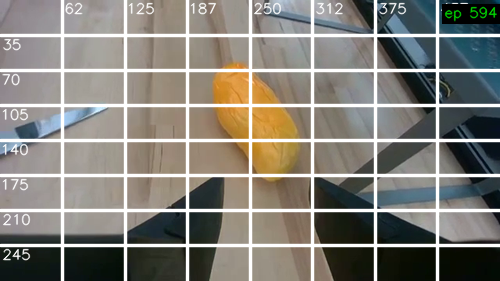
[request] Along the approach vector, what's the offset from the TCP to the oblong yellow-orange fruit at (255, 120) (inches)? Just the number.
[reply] 4.3
